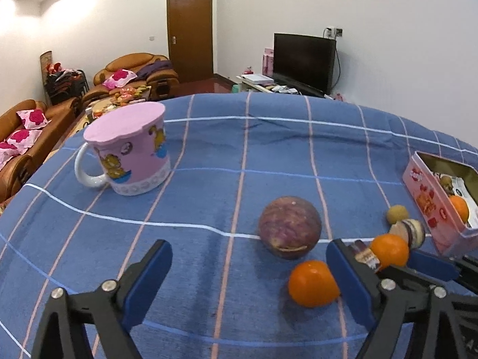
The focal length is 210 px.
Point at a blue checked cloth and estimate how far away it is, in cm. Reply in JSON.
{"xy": [223, 327], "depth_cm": 11.7}
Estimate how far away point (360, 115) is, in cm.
27.9
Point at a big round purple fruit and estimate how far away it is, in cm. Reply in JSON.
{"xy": [289, 223], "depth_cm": 14.2}
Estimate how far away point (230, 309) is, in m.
0.128
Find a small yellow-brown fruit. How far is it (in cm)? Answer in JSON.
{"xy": [398, 212], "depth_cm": 17.7}
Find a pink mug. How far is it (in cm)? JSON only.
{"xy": [127, 139], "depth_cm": 17.3}
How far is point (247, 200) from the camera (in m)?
0.211
